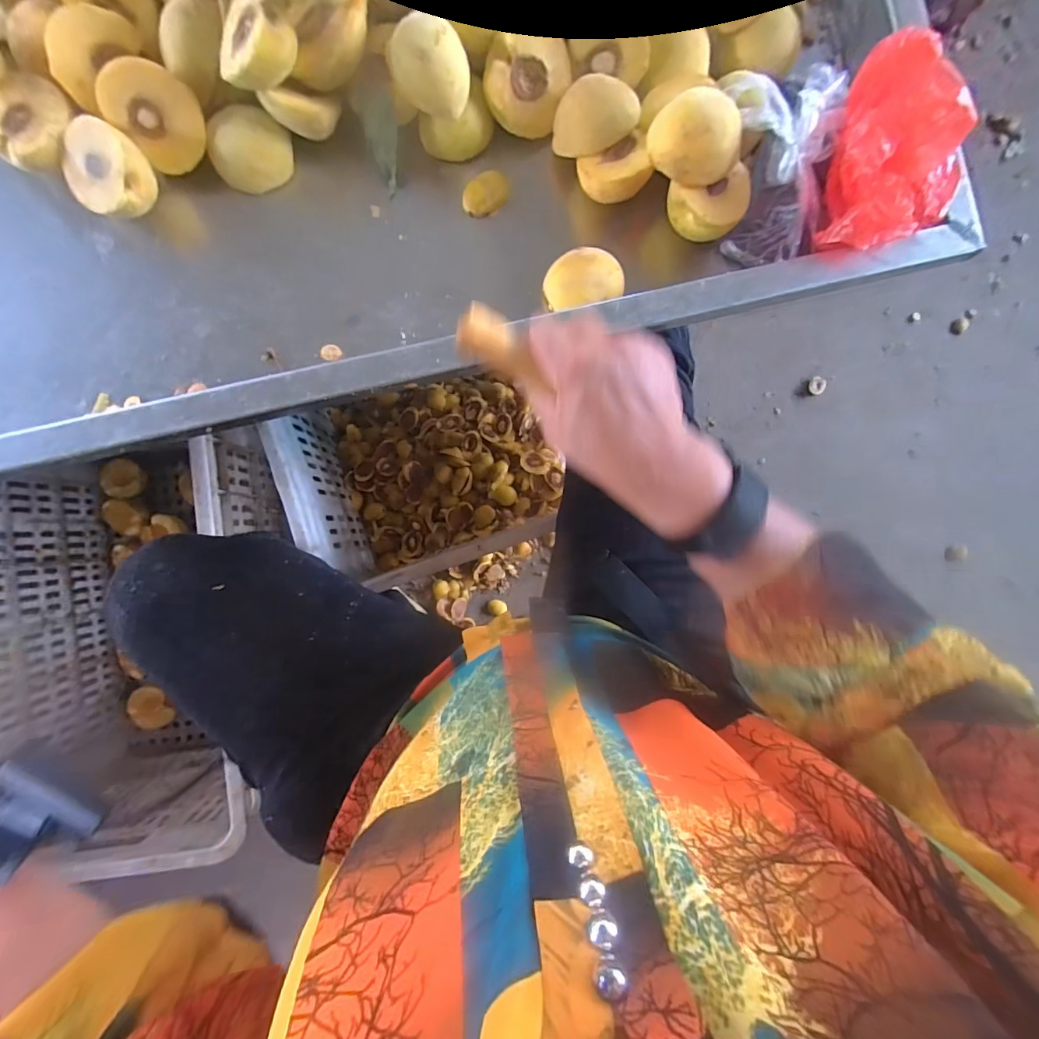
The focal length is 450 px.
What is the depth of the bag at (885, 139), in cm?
32.7
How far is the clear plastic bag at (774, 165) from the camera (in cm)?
35.3
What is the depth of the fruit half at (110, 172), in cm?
35.5
